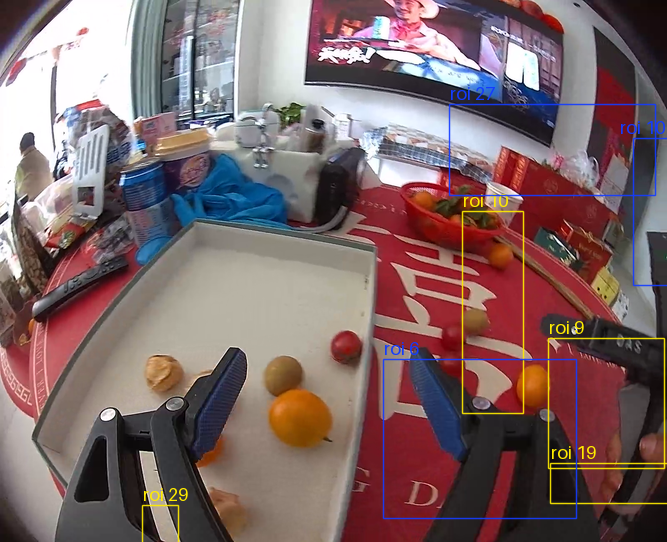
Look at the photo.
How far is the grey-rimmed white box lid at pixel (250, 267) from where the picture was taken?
26.2 centimeters
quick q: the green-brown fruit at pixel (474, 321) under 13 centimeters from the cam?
No
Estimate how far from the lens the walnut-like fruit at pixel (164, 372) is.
13.6 centimeters
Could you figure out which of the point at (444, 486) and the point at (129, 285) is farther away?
The point at (129, 285)
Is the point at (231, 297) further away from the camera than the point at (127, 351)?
Yes
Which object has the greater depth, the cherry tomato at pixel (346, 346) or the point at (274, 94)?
The point at (274, 94)
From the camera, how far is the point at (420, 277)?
27.7 centimeters
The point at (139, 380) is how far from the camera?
14.8 centimeters
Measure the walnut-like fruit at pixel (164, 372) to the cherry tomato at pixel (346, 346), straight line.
12.7 centimeters
